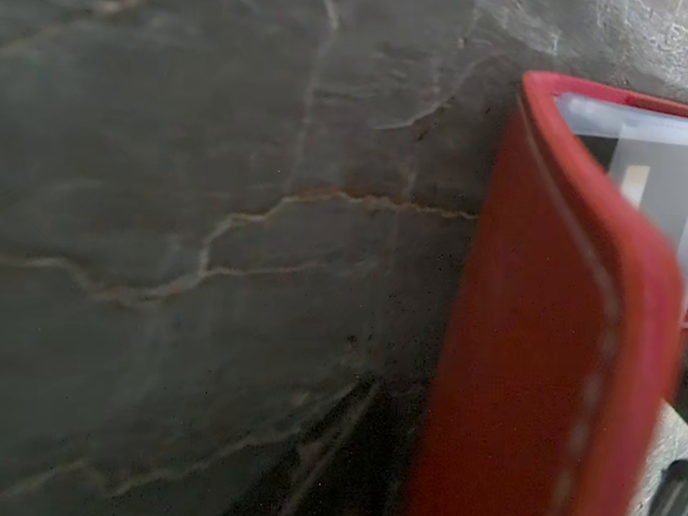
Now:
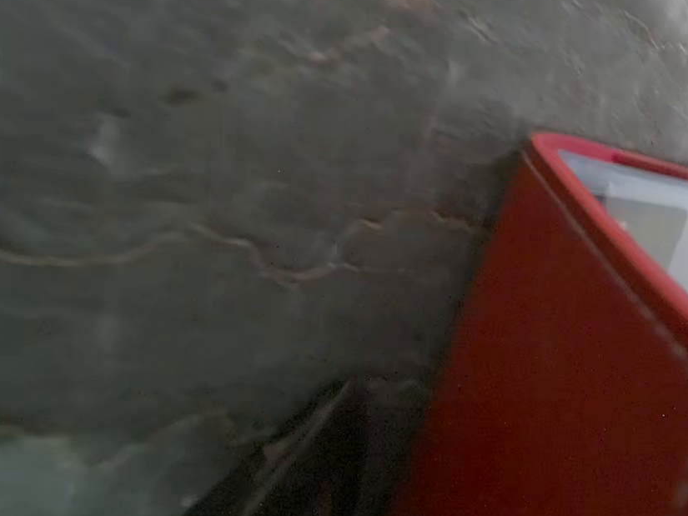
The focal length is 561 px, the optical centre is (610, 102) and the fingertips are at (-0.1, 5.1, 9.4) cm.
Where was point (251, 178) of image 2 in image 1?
[41, 179]
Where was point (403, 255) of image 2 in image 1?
[306, 248]
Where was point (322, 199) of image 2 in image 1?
[166, 194]
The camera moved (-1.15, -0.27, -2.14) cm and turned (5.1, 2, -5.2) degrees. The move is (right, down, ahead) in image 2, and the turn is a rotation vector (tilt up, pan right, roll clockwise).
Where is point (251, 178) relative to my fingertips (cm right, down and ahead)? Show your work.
In image 1: (41, 179)
Lens distortion: small
With the camera's turn undone = (41, 179) rotated by (-5.1, -2, 5.2) degrees = (-15, 179)
Disparity in x = -15 − 251 = -266 px
Pixels from centre = -15 − 610 = -625 px
Depth = (focal length × move right − pixels from centre × move ahead) / disparity = (561 × (-1.15) − (-625) × (-2.14)) / (-266) = (-645.15 − 1337.5) / (-266) = -1982.65 / (-266) = 7.5 cm
Right of the camera = (x − centre x) × depth / focal length = (251 − 610) × 7.5 / 561 = -4.8 cm
Down from the camera = (y − centre y) × depth / focal length = (178 − 102) × 7.5 / 561 = 1.0 cm
Offset = (right, down, depth) − fingertips = (-4.8, 1.0, 7.5) − (-0.1, 5.1, 9.4) = (-4.7, -4.1, -1.9) cm
If I closed now, would that point be between the fingertips? no
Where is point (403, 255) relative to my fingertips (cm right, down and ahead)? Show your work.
In image 1: (306, 248)
Lens distortion: small
With the camera's turn undone = (306, 248) rotated by (-5.1, -2, 5.2) degrees = (257, 276)
Disparity in x = 257 − 403 = -146 px
Pixels from centre = 257 − 610 = -353 px
Depth = (focal length × move right − pixels from centre × move ahead) / disparity = (561 × (-1.15) − (-353) × (-2.14)) / (-146) = (-645.15 − 755.42) / (-146) = -1400.57 / (-146) = 9.6 cm
Right of the camera = (x − centre x) × depth / focal length = (403 − 610) × 9.6 / 561 = -3.5 cm
Down from the camera = (y − centre y) × depth / focal length = (255 − 102) × 9.6 / 561 = 2.6 cm
Offset = (right, down, depth) − fingertips = (-3.5, 2.6, 9.6) − (-0.1, 5.1, 9.4) = (-3.4, -2.5, 0.2) cm
If I closed now, would that point be between the fingertips? no
